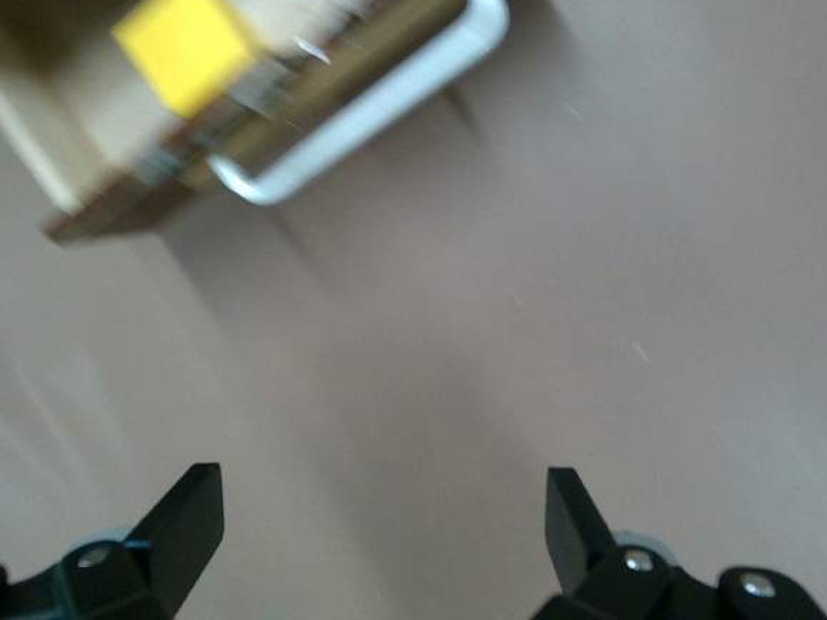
Relative to the gripper's fingertips, the more distant of the white handle and the drawer @ (74, 85) is the drawer.
from the camera's view, the white handle is, relative to the yellow block @ (189, 42), on the right.
Gripper direction (vertical, image) to get away from the yellow block @ (189, 42): down.
